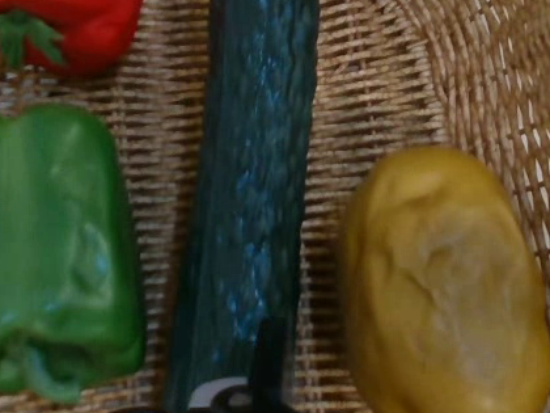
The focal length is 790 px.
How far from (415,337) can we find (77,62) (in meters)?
0.151

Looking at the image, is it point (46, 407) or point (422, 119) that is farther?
point (422, 119)

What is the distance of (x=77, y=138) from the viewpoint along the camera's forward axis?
0.783ft

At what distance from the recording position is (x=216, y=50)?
0.248 metres

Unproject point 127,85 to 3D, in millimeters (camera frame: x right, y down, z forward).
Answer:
(-55, -45, 302)

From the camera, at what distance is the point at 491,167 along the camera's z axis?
10.99 inches

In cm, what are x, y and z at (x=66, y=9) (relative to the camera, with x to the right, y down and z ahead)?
(-6.6, -6.2, 25.4)

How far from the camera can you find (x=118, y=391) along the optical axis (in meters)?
0.268

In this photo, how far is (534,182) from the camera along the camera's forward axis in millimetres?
266

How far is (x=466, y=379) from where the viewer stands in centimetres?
21.0

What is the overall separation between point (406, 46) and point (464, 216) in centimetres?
10.3

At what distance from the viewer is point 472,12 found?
290 millimetres

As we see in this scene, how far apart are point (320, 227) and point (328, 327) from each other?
0.036m

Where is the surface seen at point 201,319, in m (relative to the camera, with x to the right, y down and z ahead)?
(-0.021, 0.033, 0.230)

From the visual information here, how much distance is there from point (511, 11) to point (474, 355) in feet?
0.419

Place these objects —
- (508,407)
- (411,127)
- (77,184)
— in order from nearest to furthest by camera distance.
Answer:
(508,407), (77,184), (411,127)

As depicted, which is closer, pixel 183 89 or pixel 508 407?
pixel 508 407

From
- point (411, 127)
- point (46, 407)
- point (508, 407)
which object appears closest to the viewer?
point (508, 407)

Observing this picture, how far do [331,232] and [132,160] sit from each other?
0.077 m

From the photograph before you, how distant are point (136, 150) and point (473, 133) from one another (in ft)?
0.404

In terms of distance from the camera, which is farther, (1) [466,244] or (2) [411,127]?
(2) [411,127]

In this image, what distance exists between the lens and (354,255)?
9.21 inches

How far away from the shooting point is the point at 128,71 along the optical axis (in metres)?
0.302
